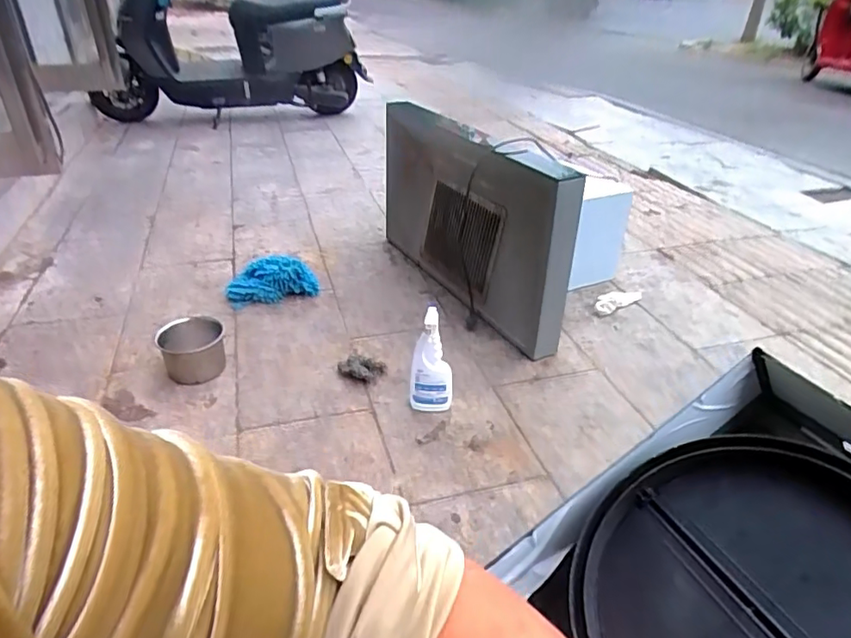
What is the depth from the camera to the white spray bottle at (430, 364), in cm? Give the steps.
Opposite edges: (431, 305), (430, 412)
Actual size parallel to the image plane ≈ 23.2 cm
Apparent size = √((431 - 430)² + (412 - 305)²) = 107 px
Focal length ≈ 570 px
Distance = focal length × actual size / apparent size = 570 × 23.2 / 107 = 123.6 cm
